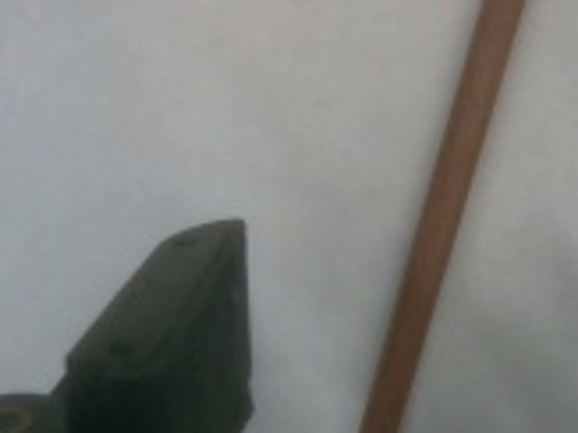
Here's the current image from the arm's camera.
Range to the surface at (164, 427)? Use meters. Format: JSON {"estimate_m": 0.071}
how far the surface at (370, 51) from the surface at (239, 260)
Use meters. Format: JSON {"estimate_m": 0.053}
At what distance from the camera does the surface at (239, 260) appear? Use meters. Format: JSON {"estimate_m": 0.096}
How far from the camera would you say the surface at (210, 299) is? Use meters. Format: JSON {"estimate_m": 0.085}
